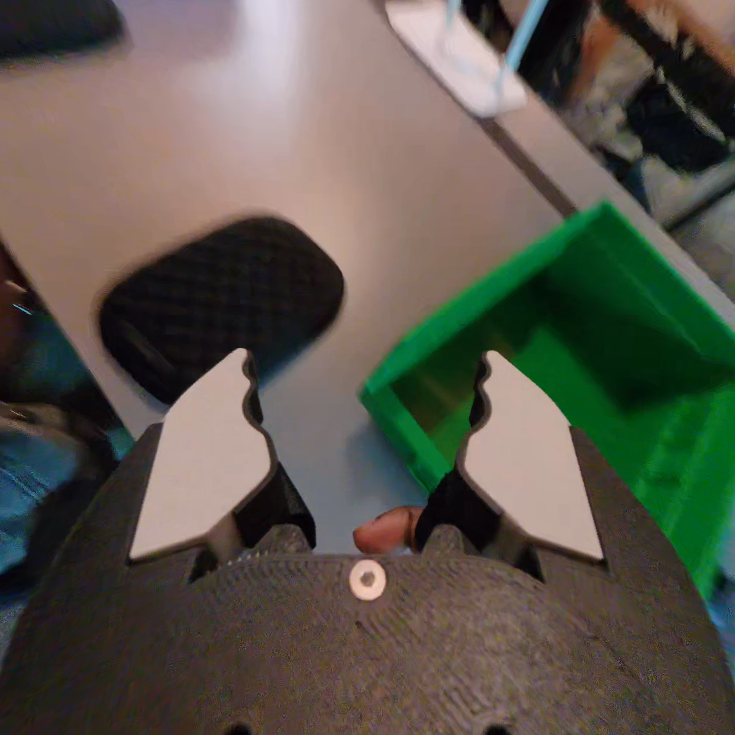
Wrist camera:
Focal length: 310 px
farther object (the spot at (469, 111) | the empty green bin at (588, 338)) = The spot at (469, 111)
farther object (the grey table at (278, 159) | the spot at (79, 398)) = The grey table at (278, 159)
farther object (the spot at (520, 581) | the spot at (222, 475)) = The spot at (222, 475)
farther object (the spot at (414, 541) | the spot at (551, 173)) = The spot at (551, 173)
camera-to-spot at (259, 422) distance = 10.6 centimeters
